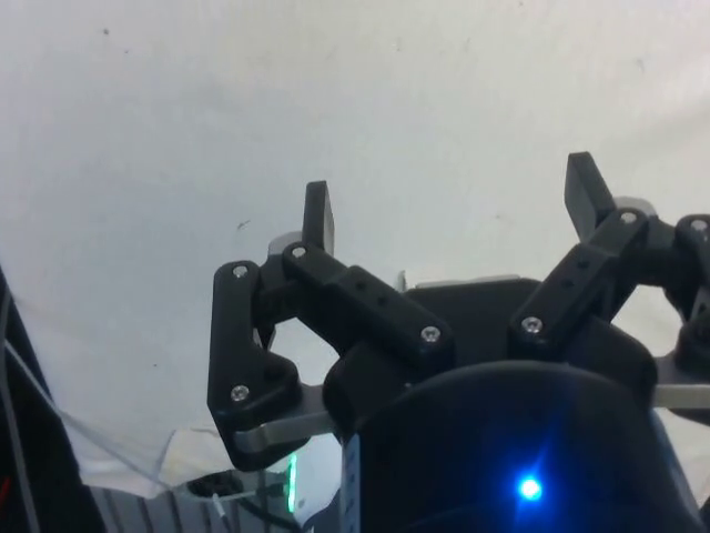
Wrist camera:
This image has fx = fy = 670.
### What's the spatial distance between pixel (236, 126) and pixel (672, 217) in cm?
38.1cm.

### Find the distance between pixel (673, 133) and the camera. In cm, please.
54.1cm.

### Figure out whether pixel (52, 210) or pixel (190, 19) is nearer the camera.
Pixel (190, 19).

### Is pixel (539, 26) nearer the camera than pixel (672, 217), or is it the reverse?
Pixel (539, 26).

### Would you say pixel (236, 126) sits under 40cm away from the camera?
No.

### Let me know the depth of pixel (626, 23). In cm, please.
48.6cm.

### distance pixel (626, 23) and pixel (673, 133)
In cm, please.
10.5cm.

